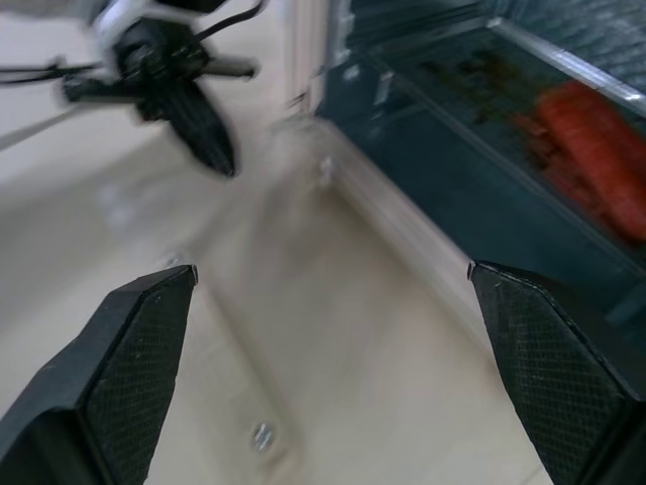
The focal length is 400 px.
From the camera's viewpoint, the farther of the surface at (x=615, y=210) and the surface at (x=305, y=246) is the surface at (x=305, y=246).
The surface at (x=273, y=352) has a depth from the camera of twenty-two centimetres.
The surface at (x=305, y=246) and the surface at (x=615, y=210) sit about eighteen centimetres from each other.
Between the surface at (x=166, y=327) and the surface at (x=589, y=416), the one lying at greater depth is the surface at (x=166, y=327).
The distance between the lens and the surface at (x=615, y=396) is six centimetres.
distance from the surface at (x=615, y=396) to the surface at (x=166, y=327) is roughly eight centimetres
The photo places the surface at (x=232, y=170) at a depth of twenty-four centimetres.
